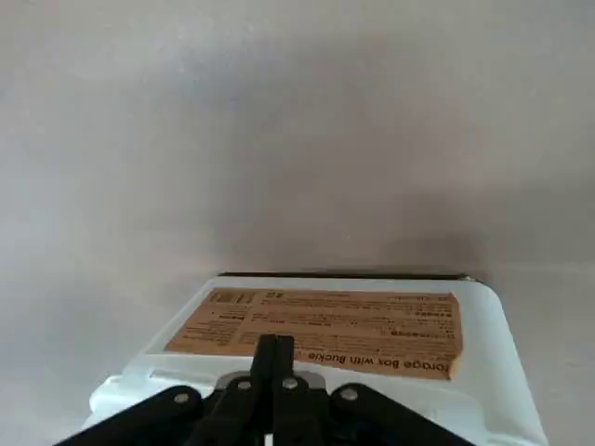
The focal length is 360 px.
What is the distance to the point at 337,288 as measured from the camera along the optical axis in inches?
8.96

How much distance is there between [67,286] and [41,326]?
0.329 feet

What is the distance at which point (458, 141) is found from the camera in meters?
0.18

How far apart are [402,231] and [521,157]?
71 mm

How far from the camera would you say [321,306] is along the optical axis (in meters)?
0.21

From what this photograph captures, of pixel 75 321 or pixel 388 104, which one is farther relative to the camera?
pixel 75 321

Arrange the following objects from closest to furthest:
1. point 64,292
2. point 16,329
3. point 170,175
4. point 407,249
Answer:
point 407,249 → point 170,175 → point 64,292 → point 16,329

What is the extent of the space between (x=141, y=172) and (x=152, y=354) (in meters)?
0.12

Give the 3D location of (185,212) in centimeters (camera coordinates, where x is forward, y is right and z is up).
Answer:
(25.4, -8.0, 0.9)

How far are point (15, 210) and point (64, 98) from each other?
137 millimetres

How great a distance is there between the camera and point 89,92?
228 mm

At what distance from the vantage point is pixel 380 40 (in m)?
0.17

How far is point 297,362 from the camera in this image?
0.17 m

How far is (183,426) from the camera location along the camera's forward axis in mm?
82

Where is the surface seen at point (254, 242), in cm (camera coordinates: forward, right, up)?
(24.9, -3.1, -1.2)

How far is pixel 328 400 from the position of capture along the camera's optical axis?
0.11m

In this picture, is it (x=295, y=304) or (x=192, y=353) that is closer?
(x=192, y=353)
